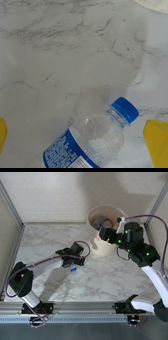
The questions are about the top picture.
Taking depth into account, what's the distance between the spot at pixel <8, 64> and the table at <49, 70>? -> ~0.065 meters
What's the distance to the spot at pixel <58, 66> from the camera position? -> ~0.200 meters
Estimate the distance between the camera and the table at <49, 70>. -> ~0.200 meters
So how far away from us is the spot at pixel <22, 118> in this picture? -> ~0.195 meters
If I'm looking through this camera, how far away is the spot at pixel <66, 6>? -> ~0.207 meters
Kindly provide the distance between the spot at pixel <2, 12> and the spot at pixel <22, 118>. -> ~0.171 meters
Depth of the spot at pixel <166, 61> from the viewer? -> ~0.197 meters
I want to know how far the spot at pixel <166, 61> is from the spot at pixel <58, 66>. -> ~0.151 meters
